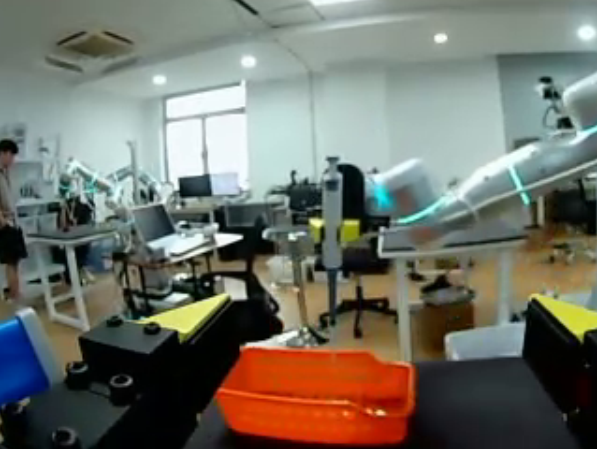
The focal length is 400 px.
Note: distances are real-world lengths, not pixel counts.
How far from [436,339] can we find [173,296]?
180.4 cm

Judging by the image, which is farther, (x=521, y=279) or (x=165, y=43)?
(x=165, y=43)

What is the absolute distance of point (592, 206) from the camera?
11.135 ft

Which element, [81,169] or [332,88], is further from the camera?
[332,88]

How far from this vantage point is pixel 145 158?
19.757 ft

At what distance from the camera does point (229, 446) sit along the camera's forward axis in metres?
0.52

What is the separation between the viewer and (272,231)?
2509mm

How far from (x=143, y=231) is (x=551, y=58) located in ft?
17.64

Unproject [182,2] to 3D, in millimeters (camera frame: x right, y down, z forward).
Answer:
(-1090, -1828, 2949)

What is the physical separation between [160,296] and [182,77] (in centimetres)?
339.5

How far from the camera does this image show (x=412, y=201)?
28.59 inches

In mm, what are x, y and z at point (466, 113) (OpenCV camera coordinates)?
(2213, -1449, 4765)

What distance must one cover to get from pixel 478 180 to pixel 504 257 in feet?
4.19

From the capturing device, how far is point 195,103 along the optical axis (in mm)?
5803

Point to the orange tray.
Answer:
(313, 395)

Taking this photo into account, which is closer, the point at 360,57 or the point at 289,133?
the point at 360,57

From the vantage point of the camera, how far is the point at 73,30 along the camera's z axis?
3104mm

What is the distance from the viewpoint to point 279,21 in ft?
11.91
